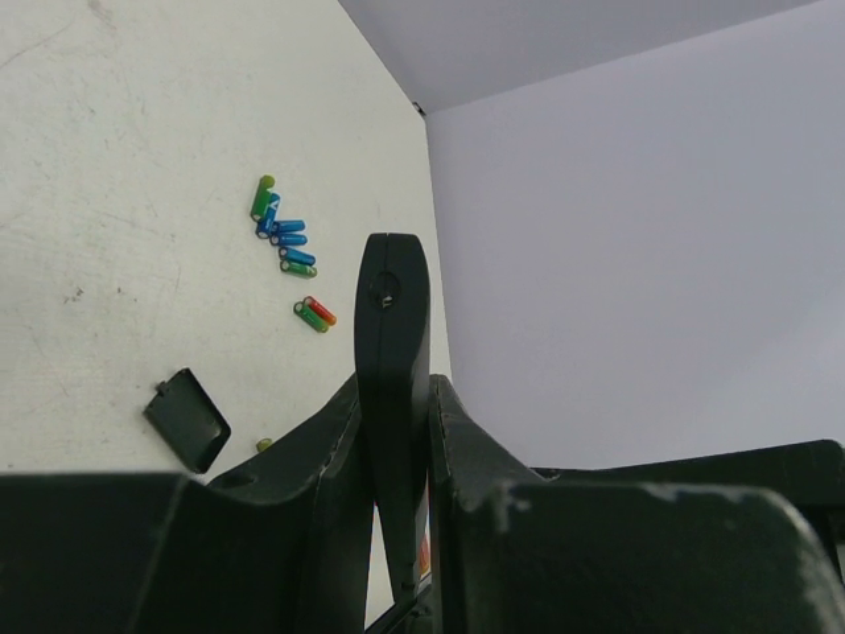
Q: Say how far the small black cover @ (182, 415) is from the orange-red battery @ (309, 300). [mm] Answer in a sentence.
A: Measured point to point, the small black cover @ (182, 415) and the orange-red battery @ (309, 300) are 173 mm apart.
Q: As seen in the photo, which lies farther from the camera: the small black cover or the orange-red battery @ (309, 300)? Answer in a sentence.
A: Comparing how far the small black cover and the orange-red battery @ (309, 300) are from the camera, the farther is the orange-red battery.
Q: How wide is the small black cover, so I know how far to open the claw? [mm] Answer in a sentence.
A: The true width of the small black cover is 38 mm.
